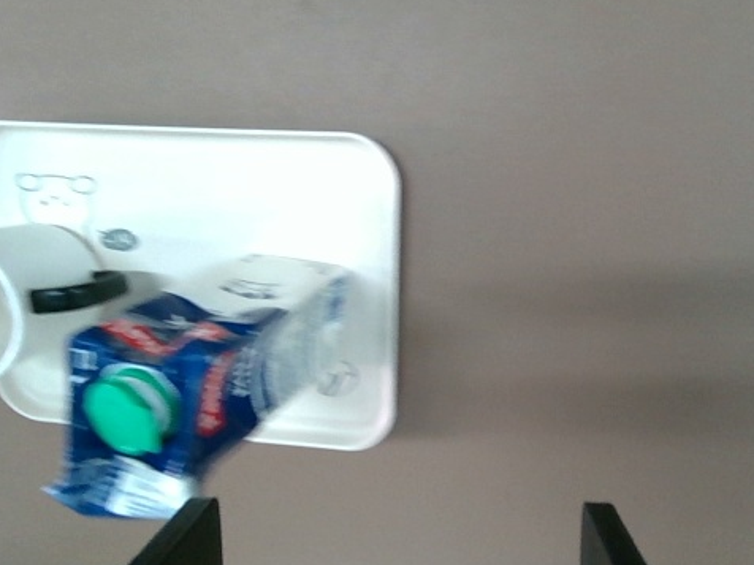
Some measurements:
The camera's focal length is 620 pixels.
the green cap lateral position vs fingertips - 4.3 inches to the left.
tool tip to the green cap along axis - 2.9 inches.
